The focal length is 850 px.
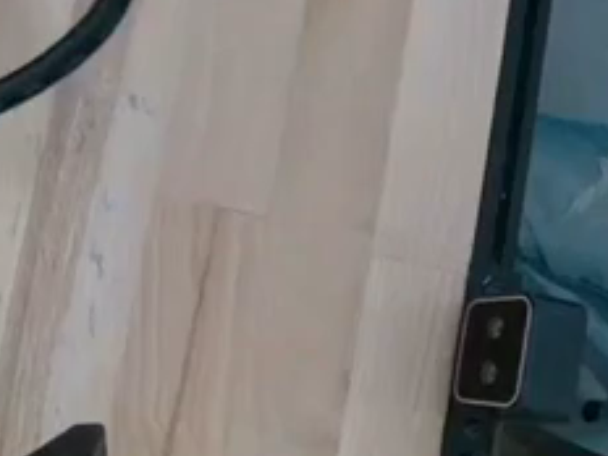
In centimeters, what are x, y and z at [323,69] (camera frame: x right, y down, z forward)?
(0.7, -6.6, 36.8)

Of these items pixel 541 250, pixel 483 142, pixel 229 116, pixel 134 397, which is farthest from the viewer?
pixel 541 250

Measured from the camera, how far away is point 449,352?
1.195ft

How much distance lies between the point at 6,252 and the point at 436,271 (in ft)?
0.582

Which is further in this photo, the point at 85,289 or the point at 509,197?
the point at 509,197

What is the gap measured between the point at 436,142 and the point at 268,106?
0.075m

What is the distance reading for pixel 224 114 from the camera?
352 mm

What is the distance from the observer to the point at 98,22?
34.3 cm

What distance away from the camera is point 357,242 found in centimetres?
36.0

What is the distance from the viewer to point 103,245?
0.329 meters

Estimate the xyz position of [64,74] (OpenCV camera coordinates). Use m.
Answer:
(-0.096, -0.061, 0.336)

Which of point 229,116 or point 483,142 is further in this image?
point 483,142

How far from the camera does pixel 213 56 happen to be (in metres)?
0.355

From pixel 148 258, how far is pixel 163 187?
0.029 meters

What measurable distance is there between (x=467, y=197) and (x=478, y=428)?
0.323ft

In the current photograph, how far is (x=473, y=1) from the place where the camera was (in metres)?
0.394

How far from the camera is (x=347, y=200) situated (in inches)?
14.23

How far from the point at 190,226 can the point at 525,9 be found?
7.26 inches

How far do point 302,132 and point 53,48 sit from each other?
0.348ft

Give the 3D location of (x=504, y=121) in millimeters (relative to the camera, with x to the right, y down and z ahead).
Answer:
(87, -46, 389)

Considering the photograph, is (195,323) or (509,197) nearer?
(195,323)

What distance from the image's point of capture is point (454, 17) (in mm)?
390

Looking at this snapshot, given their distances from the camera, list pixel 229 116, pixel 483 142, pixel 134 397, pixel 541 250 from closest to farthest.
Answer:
pixel 134 397, pixel 229 116, pixel 483 142, pixel 541 250
